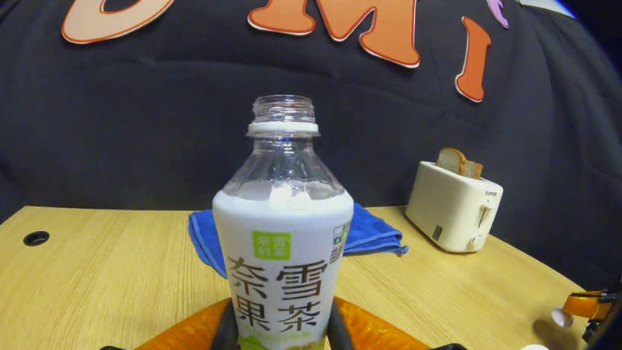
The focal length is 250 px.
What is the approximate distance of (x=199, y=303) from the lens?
0.232m

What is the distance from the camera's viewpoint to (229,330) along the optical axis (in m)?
0.092

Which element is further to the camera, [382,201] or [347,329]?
[382,201]

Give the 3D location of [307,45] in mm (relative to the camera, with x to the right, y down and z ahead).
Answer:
(1, -282, 412)

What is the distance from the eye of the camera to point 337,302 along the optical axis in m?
0.125

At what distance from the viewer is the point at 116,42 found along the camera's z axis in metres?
0.281

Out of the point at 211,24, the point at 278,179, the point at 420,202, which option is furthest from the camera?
the point at 420,202

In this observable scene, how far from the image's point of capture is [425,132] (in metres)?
0.596

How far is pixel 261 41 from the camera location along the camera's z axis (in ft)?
1.252

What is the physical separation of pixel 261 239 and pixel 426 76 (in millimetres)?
622

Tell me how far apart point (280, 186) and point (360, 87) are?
468 millimetres

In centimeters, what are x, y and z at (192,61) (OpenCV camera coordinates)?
(-20.1, -23.5, 35.7)

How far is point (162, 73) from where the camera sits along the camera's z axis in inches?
13.56

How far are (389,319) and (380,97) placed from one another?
479mm

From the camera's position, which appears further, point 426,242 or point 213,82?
point 426,242

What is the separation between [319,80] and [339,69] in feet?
0.173

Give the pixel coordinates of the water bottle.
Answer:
(284,252)

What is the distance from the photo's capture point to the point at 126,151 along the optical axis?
0.372 meters
